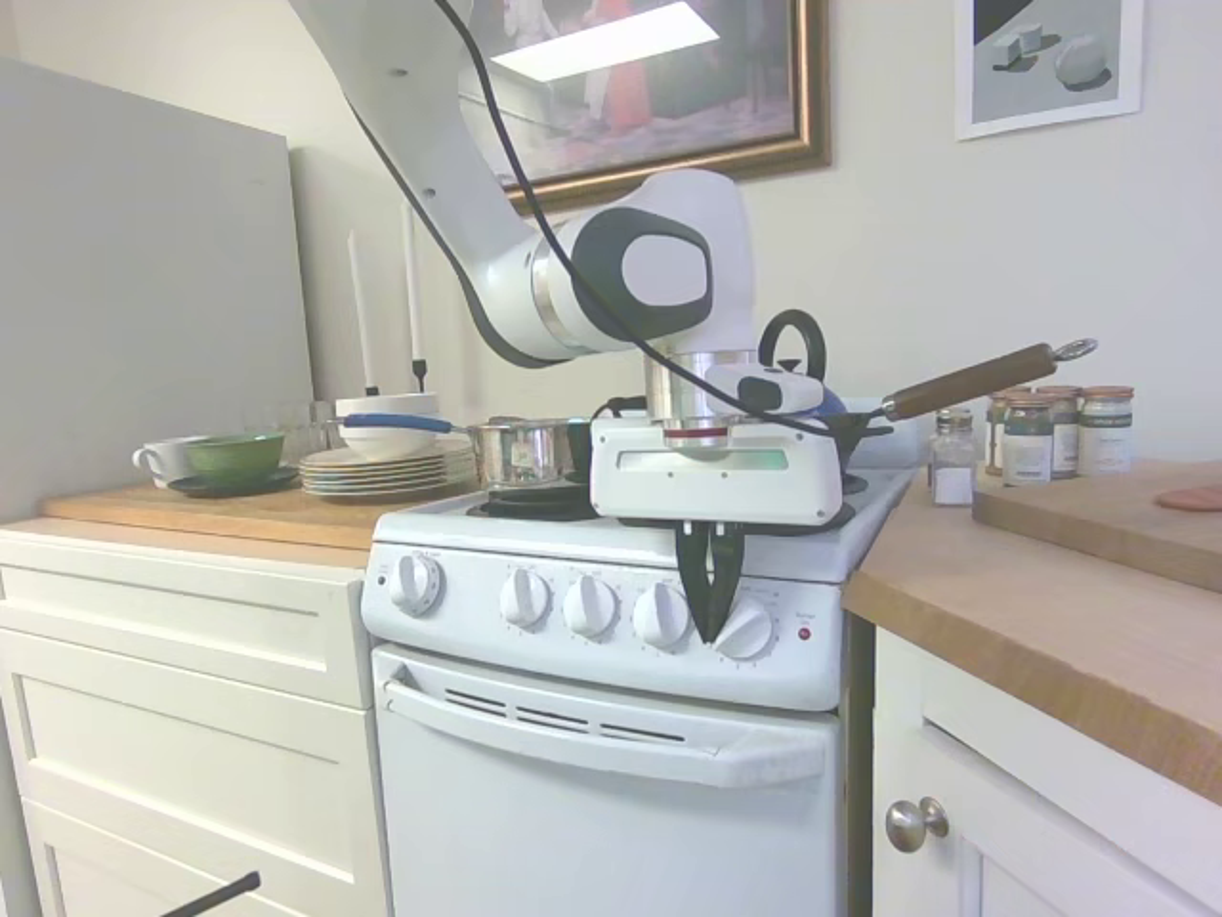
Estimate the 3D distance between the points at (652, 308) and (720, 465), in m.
0.142
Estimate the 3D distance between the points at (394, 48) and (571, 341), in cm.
19.4
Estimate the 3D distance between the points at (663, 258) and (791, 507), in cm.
19.2
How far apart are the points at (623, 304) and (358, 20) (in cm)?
20.6
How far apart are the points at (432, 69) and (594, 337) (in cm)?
18.3
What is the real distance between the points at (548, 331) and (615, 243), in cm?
8.0
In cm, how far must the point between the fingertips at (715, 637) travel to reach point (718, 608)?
3.1
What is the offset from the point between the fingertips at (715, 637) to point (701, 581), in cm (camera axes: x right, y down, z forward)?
-1.2, -4.6, -1.2
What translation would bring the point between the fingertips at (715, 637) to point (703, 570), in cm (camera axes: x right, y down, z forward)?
-1.0, -5.4, -1.1
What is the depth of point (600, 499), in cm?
61.7
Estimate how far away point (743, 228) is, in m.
0.539
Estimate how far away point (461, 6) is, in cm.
42.0
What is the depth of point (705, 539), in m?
0.577
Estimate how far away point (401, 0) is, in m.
0.390
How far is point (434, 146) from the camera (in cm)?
50.2
